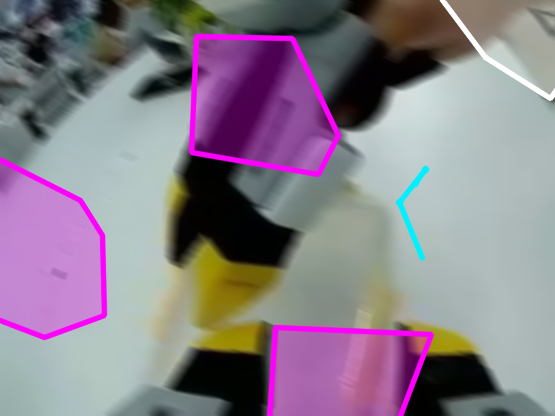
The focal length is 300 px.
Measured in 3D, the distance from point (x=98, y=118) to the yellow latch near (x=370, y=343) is 28.7 inches.
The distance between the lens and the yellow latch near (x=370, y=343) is 7.1 inches.
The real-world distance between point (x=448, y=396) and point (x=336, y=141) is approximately 3.2 inches.
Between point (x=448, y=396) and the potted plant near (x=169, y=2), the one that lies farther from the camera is the potted plant near (x=169, y=2).
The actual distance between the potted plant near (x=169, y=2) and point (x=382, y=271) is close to 25.2 inches.
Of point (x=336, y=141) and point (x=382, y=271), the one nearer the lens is point (x=336, y=141).
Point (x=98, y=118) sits 24.5 inches from the camera.
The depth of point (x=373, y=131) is 12.4 inches.
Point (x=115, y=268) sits 11.4 inches from the camera.
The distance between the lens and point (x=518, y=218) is 7.7 inches.
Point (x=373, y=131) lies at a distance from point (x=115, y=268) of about 12.6 inches.
